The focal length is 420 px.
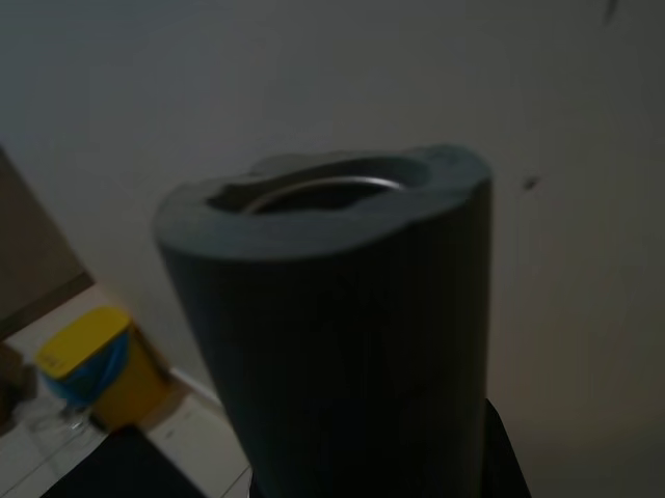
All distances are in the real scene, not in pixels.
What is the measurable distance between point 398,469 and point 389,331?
2.7 centimetres

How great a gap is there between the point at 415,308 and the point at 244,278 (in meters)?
0.044

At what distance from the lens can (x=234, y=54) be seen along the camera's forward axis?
1.103 feet

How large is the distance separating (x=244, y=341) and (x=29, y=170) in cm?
106.8

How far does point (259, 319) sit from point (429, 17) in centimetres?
20.8

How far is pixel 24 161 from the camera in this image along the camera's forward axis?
91.2 centimetres

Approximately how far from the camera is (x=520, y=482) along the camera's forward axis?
0.080 m

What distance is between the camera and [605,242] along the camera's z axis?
0.771ft

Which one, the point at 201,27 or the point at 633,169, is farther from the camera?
the point at 201,27

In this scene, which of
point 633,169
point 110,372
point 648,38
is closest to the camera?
point 648,38

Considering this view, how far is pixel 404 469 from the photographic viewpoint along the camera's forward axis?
84mm

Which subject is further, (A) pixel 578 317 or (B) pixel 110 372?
(B) pixel 110 372

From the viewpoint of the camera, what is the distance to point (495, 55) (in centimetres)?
21.9

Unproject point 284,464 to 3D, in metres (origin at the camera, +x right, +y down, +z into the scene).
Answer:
(-0.010, 0.046, 0.086)

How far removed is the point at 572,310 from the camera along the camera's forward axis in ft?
0.890

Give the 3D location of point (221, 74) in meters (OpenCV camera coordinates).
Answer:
(-0.093, -0.144, 0.358)

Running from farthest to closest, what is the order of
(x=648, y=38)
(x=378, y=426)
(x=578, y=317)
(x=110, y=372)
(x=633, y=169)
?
(x=110, y=372)
(x=578, y=317)
(x=633, y=169)
(x=648, y=38)
(x=378, y=426)

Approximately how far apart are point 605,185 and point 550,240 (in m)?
0.047

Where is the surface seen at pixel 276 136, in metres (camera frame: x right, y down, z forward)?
(-0.046, -0.090, 0.356)

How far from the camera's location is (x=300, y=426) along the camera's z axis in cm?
8.3

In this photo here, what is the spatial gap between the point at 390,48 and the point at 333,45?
0.044m

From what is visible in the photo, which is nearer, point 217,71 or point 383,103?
point 383,103

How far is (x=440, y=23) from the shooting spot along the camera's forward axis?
22.8 centimetres
